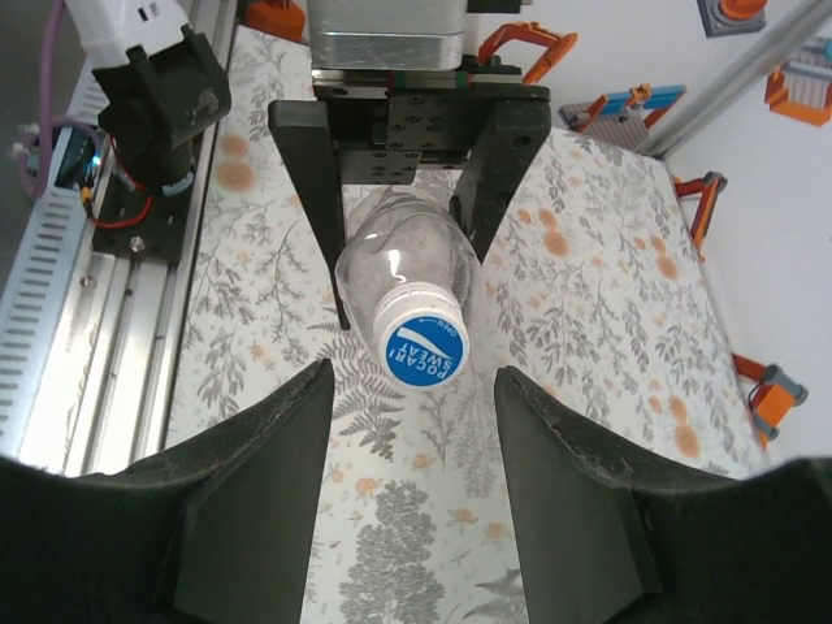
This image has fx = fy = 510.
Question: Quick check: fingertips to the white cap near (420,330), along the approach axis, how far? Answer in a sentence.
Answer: Measured along the approach axis, the fingertips are short of the white cap near (420,330) by 1.4 cm.

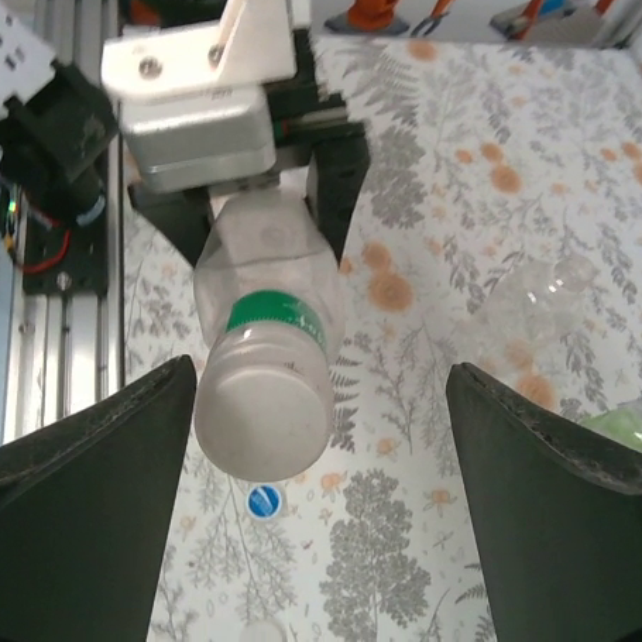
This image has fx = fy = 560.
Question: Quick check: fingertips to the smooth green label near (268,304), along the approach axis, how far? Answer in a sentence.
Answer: Measured along the approach axis, the fingertips are short of the smooth green label near (268,304) by 3.8 cm.

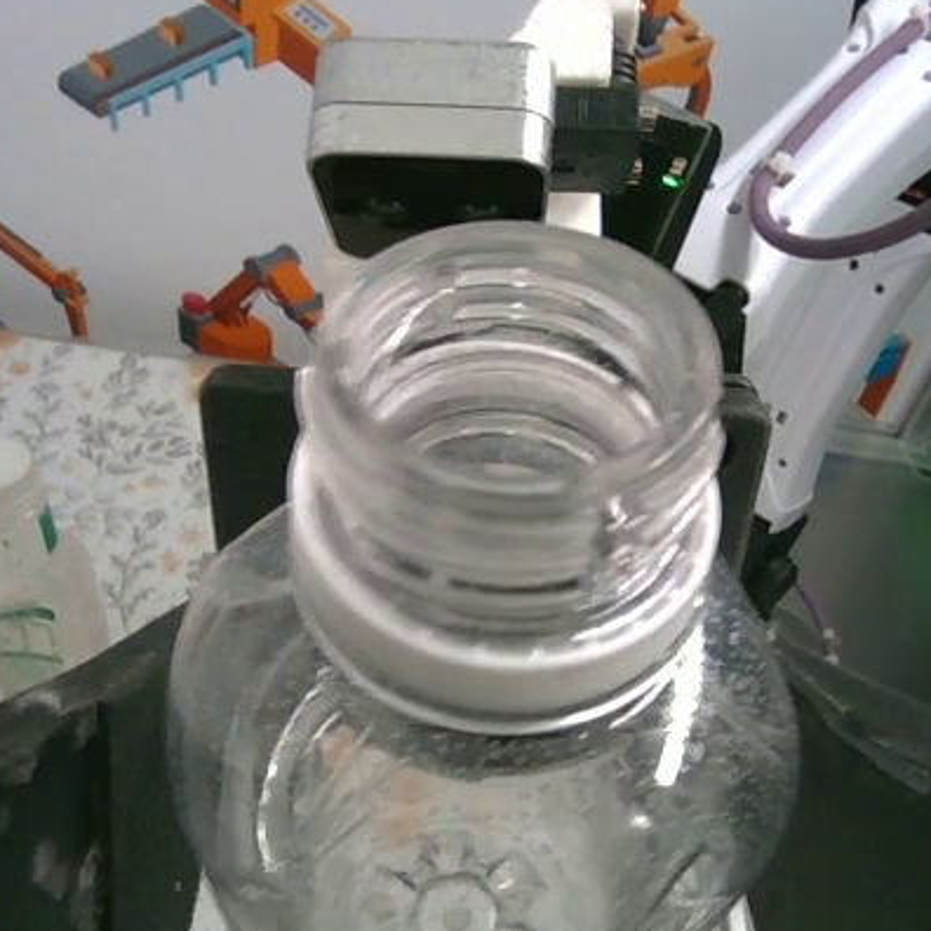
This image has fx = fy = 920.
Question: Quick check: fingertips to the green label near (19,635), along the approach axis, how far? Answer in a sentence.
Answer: Measured along the approach axis, the fingertips are short of the green label near (19,635) by 17.4 cm.

